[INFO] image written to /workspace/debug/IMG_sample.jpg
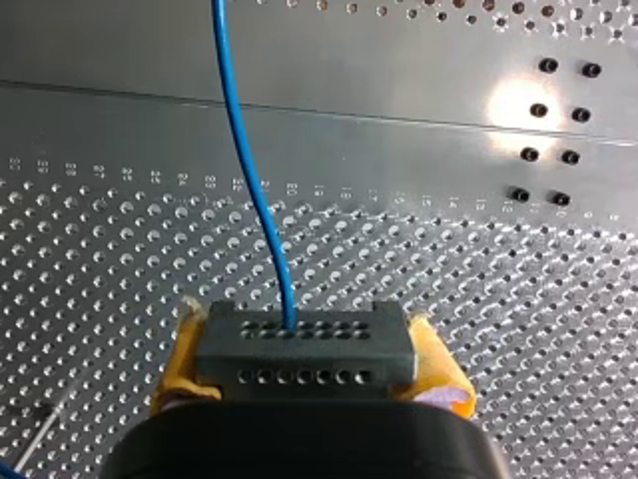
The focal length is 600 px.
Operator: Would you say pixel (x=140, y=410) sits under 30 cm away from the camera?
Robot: no
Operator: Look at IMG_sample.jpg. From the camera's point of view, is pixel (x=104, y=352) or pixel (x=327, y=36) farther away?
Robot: pixel (x=104, y=352)
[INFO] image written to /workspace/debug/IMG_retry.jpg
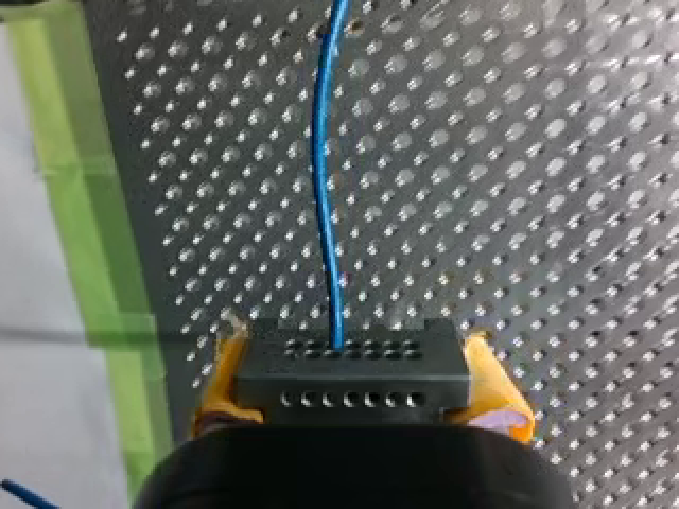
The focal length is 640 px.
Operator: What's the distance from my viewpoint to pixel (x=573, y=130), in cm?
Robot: 33.2
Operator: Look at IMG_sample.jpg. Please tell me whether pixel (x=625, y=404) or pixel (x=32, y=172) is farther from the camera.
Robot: pixel (x=625, y=404)
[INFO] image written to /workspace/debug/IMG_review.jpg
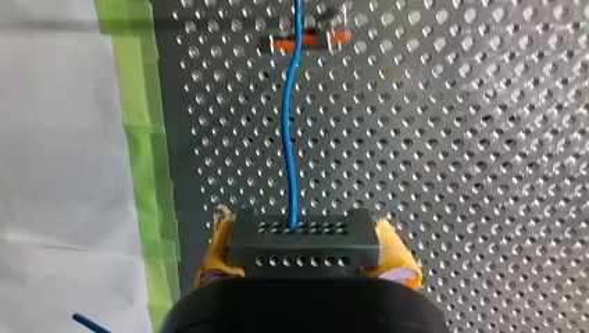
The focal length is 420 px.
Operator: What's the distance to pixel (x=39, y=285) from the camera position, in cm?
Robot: 52.8
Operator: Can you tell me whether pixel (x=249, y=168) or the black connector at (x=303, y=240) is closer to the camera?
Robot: black connector at (x=303, y=240)
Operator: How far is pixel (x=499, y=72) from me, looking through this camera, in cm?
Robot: 32.1
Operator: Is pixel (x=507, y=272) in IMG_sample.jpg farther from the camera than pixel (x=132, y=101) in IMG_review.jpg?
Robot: yes
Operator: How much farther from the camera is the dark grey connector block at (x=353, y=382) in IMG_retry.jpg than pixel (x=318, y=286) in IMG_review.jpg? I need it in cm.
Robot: 2.6
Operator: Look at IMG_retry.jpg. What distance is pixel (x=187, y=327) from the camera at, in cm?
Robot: 41.7
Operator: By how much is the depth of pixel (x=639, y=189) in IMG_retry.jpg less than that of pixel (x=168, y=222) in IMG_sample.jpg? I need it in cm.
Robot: 11.1
